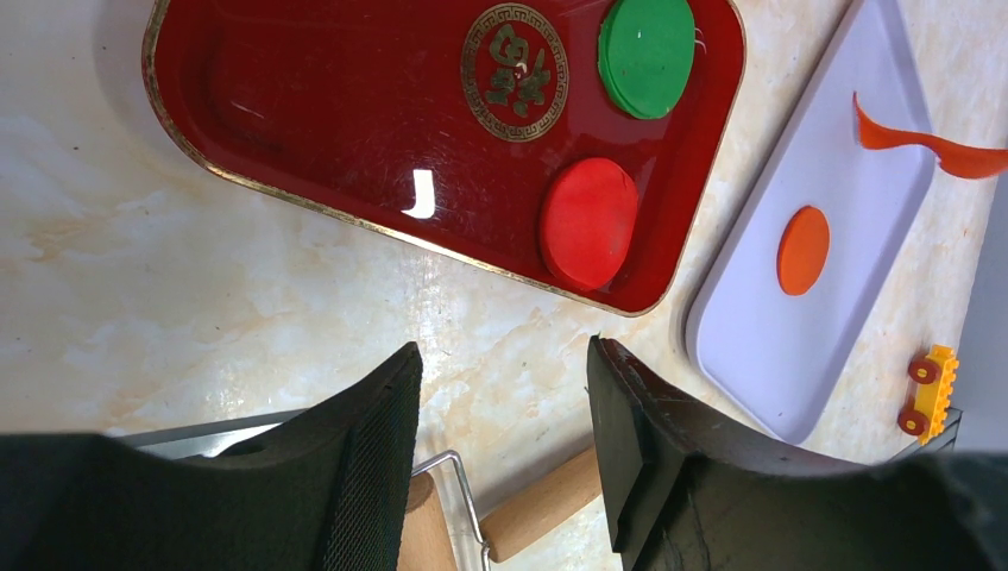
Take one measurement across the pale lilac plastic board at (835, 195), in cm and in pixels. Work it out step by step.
Actual span ≈ 30.9 cm
Opposite edges: (736, 403), (909, 44)
Span in pixels = √((909 - 736)² + (403 - 44)²) = 399 px
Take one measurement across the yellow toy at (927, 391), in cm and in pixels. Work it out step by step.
Actual span ≈ 10.6 cm
Opposite edges: (917, 436), (938, 345)
Span in pixels = √((938 - 917)² + (436 - 345)²) = 93 px
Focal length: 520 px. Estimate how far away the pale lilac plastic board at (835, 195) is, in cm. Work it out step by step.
Depth = focal length × actual span / span in pixels = 520 × 30.9 / 399 = 40.3 cm
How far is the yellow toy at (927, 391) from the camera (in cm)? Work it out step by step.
Depth = focal length × actual span / span in pixels = 520 × 10.6 / 93 = 59.3 cm
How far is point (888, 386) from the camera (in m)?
0.55
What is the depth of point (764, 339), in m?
0.38
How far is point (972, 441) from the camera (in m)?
0.74
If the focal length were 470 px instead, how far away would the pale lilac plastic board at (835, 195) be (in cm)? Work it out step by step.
Depth = focal length × actual span / span in pixels = 470 × 30.9 / 399 = 36.4 cm
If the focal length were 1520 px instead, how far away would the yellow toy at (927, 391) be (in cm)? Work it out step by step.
Depth = focal length × actual span / span in pixels = 1520 × 10.6 / 93 = 173.2 cm
